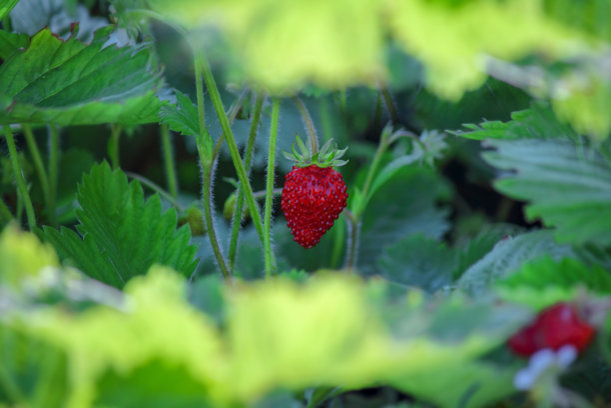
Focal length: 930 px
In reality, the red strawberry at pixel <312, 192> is 0.6 inches wide.
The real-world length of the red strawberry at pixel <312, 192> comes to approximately 1.0 inches.
